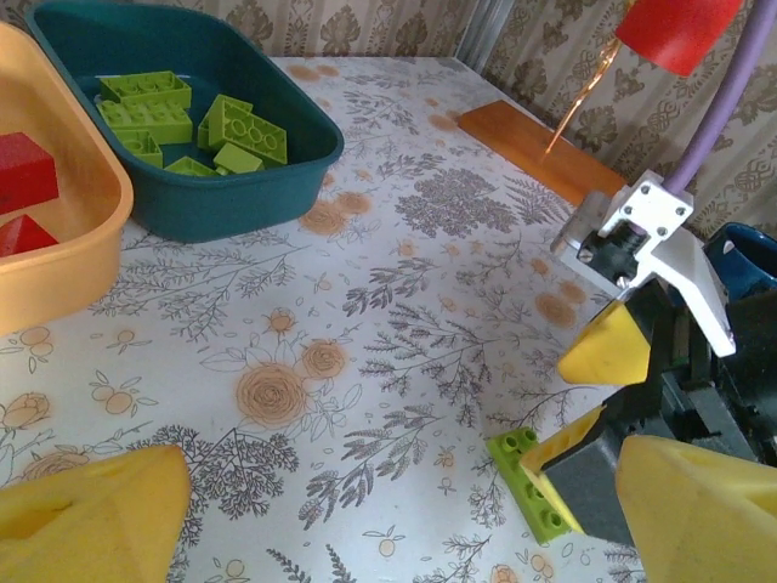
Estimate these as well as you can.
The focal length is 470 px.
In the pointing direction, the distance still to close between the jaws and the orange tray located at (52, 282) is 5.3 in.
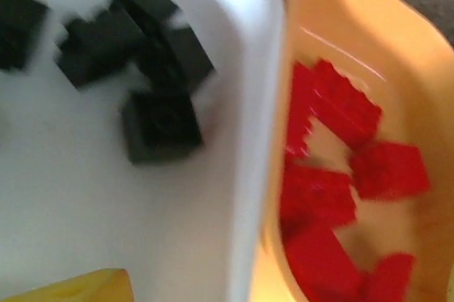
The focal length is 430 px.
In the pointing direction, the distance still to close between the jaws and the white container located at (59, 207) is 3.2 in.
